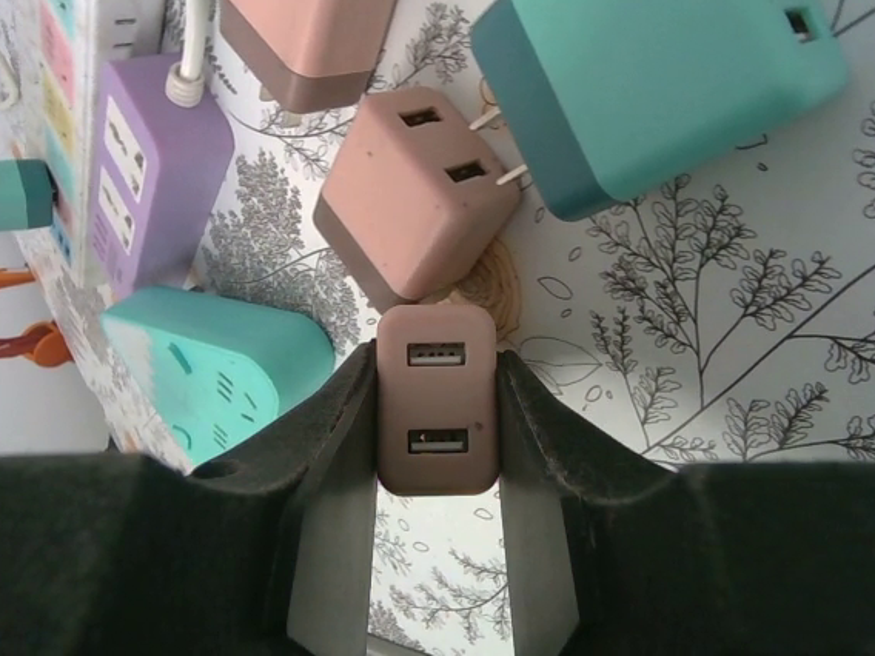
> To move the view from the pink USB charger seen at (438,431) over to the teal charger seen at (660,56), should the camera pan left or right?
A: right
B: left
A
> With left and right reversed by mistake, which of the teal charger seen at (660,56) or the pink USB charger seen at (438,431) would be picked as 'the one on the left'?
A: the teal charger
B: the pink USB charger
A
